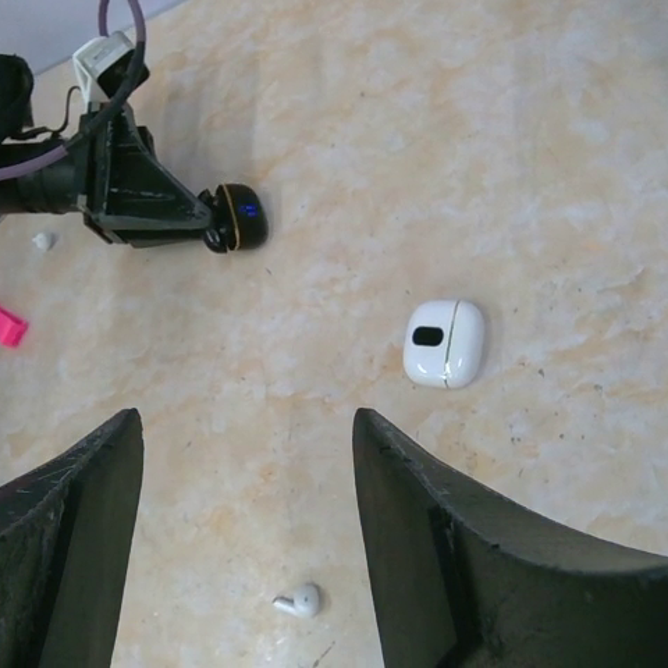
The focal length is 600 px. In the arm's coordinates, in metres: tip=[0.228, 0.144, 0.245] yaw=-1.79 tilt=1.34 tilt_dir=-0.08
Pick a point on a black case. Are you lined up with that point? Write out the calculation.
Black case: at (238, 219)
Spot straight below the gripper: (469, 526)
Gap right in the picture ≈ -0.129 m
Gap up in the picture ≈ 0.225 m
Picture right, in the arm's axes = (cos(yaw), sin(yaw)) = (cos(-1.79), sin(-1.79)) = (-0.217, -0.976)
Picture up, in the arm's axes = (-sin(yaw), cos(yaw)) = (0.976, -0.217)
Move = gap right × picture right + gap up × picture up = -0.129 × (-0.217, -0.976) + 0.225 × (0.976, -0.217) = (0.248, 0.077) m
New position = tip + move = (0.228, 0.144) + (0.248, 0.077) = (0.476, 0.221) m
Length of the move = √(0.248² + 0.077²) = 0.260 m
Lined up (within 0.02 m)? 0.260 ≥ 0.02, so no
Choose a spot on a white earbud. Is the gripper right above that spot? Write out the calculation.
White earbud: at (298, 599)
Spot straight below the gripper: (469, 526)
Gap right in the picture ≈ -0.103 m
Gap up in the picture ≈ -0.037 m
Picture right, in the arm's axes = (cos(yaw), sin(yaw)) = (cos(-1.79), sin(-1.79)) = (-0.217, -0.976)
Picture up, in the arm's axes = (-sin(yaw), cos(yaw)) = (0.976, -0.217)
Move = gap right × picture right + gap up × picture up = -0.103 × (-0.217, -0.976) + (-0.037) × (0.976, -0.217) = (-0.014, 0.109) m
New position = tip + move = (0.228, 0.144) + (-0.014, 0.109) = (0.214, 0.253) m
Length of the move = √((-0.014)² + 0.109²) = 0.110 m
Lined up (within 0.02 m)? 0.110 ≥ 0.02, so no
